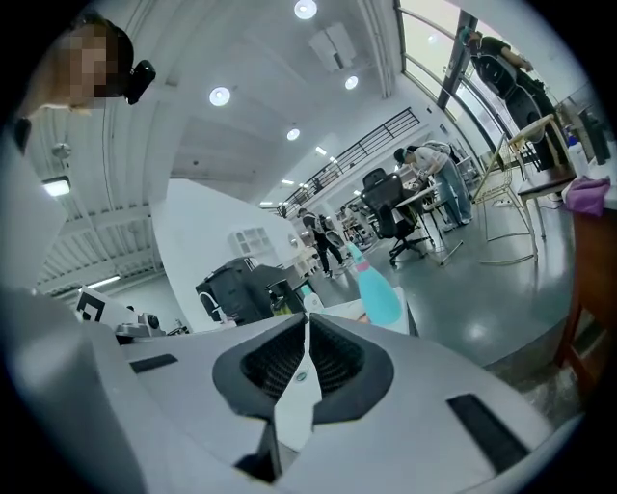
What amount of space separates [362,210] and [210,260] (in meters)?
4.425

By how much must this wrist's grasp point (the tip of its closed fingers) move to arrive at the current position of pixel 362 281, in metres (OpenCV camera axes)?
(0.128, 0.030, 0.211)

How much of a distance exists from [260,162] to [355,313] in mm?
7391

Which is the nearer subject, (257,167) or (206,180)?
(206,180)

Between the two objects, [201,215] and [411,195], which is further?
[201,215]

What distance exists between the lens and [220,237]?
2764mm

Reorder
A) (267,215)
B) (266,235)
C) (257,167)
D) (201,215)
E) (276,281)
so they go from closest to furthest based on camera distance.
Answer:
(276,281), (201,215), (266,235), (267,215), (257,167)

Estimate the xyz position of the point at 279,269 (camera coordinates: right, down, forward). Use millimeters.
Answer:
(-298, 247, 1423)

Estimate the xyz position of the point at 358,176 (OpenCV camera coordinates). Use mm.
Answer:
(1923, -2695, 5241)

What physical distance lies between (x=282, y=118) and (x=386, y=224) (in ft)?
18.756

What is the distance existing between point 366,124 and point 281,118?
11.078 ft

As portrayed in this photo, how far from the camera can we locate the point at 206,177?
16.949 ft

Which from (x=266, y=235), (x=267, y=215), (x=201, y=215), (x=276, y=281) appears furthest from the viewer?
(x=267, y=215)

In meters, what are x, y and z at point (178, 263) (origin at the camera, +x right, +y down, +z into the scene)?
(-1.740, 0.254, 1.561)

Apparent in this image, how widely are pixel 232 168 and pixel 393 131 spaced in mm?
6802

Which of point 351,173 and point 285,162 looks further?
point 285,162

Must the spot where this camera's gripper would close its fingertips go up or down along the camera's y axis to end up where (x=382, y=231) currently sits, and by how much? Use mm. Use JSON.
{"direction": "up", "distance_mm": 222}

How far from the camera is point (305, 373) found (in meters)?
0.245

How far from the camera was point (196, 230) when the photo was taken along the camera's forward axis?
2370mm

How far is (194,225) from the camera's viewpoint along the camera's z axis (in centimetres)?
238.3

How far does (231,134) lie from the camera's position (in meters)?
4.209

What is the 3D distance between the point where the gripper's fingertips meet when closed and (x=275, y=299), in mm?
456

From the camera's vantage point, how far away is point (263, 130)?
4.687m

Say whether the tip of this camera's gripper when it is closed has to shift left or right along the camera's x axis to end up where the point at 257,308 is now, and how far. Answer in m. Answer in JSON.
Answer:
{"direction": "left", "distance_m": 0.598}

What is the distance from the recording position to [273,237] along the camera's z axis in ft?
13.558

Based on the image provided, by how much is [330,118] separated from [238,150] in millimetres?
3992

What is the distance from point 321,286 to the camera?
8.941ft
